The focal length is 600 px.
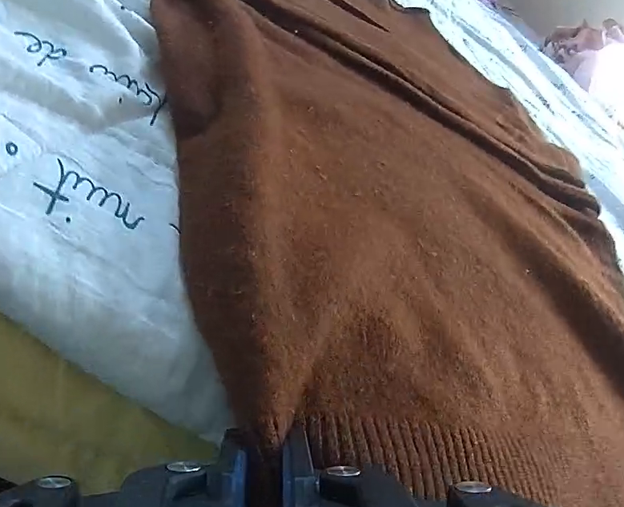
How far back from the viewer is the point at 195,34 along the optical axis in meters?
0.27

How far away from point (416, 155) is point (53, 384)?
0.792 feet

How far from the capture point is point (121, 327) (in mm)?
156

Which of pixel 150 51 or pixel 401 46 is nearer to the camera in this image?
pixel 150 51

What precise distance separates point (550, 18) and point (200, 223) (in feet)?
8.67

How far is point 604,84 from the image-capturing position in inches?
45.29

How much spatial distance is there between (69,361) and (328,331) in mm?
76

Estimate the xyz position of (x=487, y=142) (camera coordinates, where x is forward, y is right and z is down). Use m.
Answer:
(0.429, 0.131, -0.084)

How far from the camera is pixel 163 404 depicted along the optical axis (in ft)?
0.52

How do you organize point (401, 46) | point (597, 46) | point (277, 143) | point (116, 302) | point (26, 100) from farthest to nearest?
point (597, 46) → point (401, 46) → point (277, 143) → point (26, 100) → point (116, 302)

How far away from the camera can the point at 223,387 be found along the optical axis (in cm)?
16.5

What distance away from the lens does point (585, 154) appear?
2.338 feet

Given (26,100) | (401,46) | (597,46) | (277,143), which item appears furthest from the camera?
(597,46)

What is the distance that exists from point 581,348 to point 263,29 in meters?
0.25

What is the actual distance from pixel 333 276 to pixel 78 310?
0.08 metres

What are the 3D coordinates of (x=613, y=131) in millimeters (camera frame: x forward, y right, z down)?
(887, 498, -209)

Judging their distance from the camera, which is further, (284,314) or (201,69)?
(201,69)

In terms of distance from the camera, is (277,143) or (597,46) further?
(597,46)

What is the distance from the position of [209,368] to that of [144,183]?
0.233 ft

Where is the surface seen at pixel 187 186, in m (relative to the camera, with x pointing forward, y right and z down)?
(0.201, -0.042, -0.023)

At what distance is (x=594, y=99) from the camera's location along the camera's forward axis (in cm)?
101.0

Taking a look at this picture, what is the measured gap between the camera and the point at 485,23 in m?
0.86

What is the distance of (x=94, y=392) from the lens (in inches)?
6.11
